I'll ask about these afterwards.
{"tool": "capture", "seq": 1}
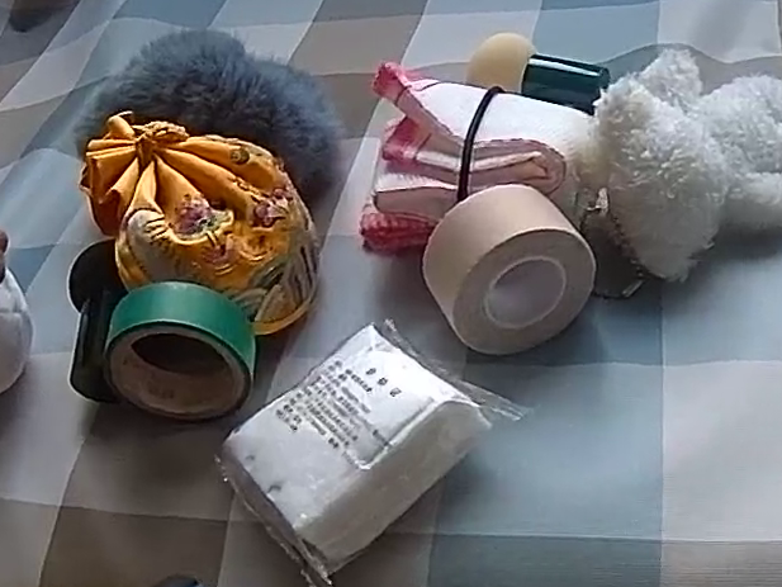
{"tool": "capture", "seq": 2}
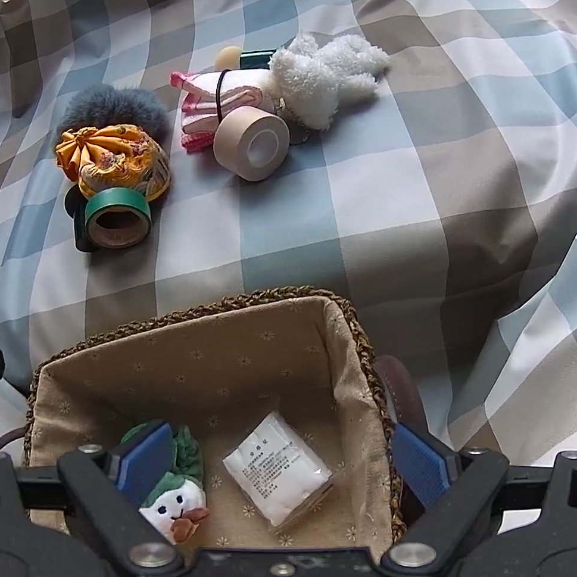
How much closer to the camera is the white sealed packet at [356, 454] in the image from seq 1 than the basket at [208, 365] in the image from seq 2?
4.6 cm
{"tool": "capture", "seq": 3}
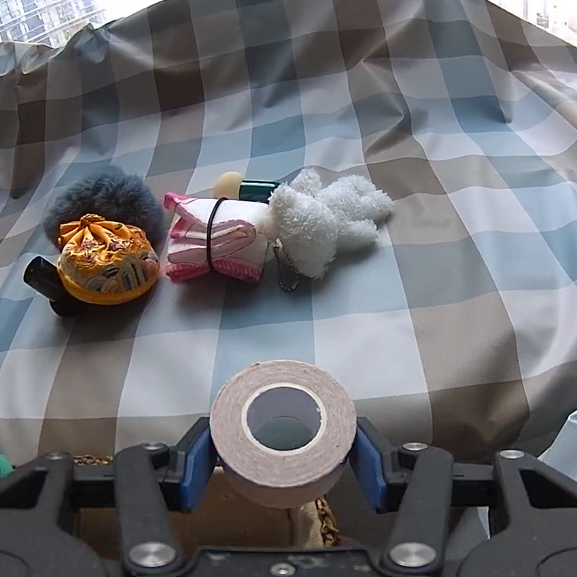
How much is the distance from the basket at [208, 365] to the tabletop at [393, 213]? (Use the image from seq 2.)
15.4 cm
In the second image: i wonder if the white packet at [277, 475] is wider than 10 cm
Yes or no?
No
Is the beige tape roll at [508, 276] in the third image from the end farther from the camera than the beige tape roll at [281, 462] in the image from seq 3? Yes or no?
Yes
